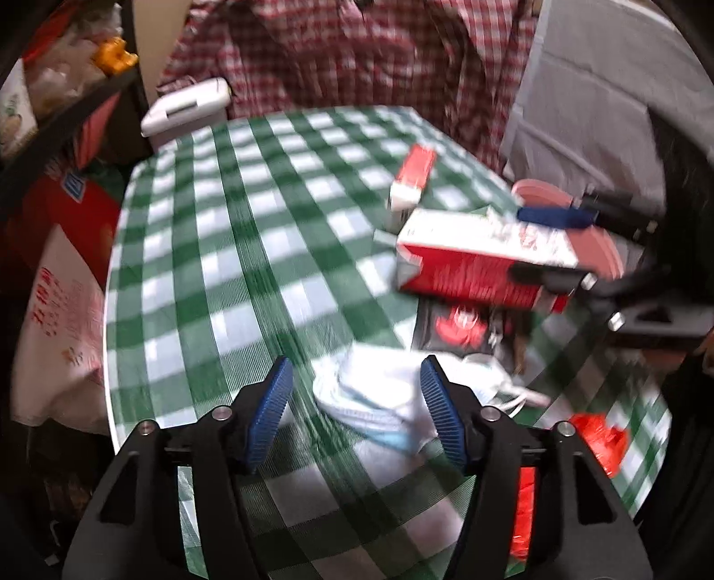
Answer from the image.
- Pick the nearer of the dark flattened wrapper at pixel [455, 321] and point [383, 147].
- the dark flattened wrapper at pixel [455, 321]
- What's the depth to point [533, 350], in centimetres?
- approx. 17.9 cm
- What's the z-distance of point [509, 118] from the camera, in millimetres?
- approx. 460 mm
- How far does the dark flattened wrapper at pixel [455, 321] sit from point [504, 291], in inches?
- approx. 1.7 in
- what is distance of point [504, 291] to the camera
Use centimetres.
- approx. 15.6 cm
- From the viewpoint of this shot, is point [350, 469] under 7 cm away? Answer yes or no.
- no
